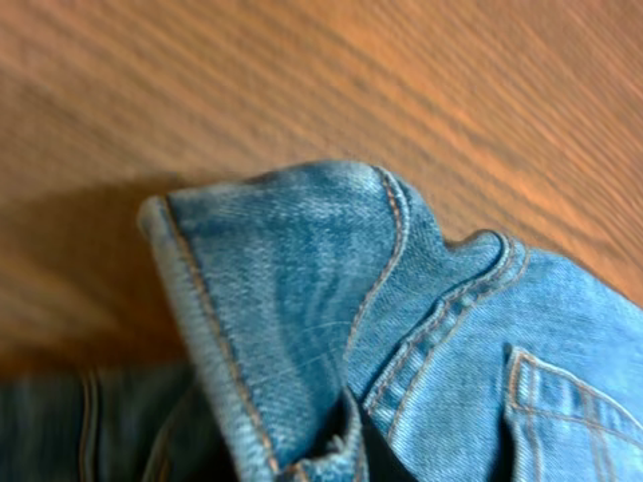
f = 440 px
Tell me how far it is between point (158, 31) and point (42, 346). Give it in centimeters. Close to 9.2 centimeters.
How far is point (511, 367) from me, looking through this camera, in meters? Roughly 0.168 meters from the viewpoint.
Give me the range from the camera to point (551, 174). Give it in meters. It's about 0.190 meters away.
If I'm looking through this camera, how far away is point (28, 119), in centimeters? Depth: 10.8 centimeters.
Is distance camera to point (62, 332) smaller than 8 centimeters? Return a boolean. False
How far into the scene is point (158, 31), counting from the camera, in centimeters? Maybe 12.4 centimeters.
